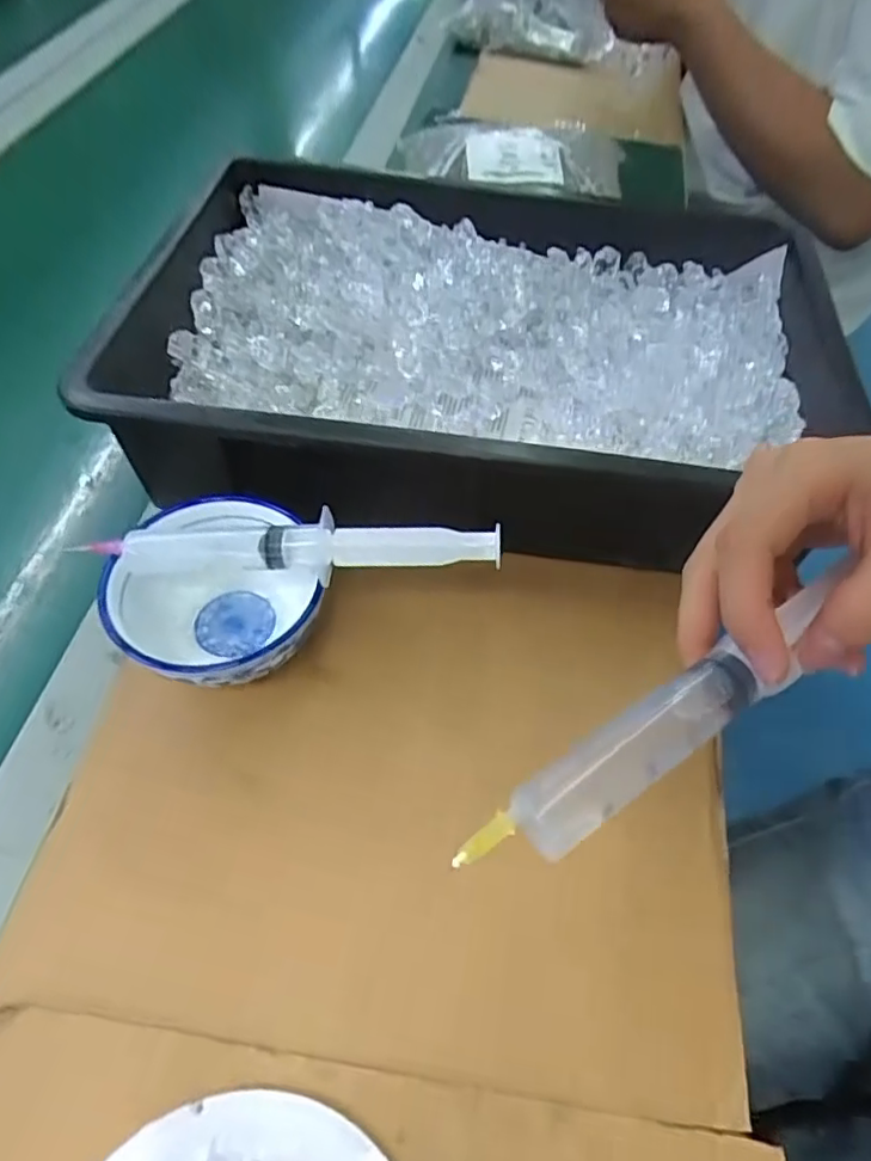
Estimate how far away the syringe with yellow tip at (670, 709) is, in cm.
21.5
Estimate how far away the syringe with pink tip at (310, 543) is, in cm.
32.9
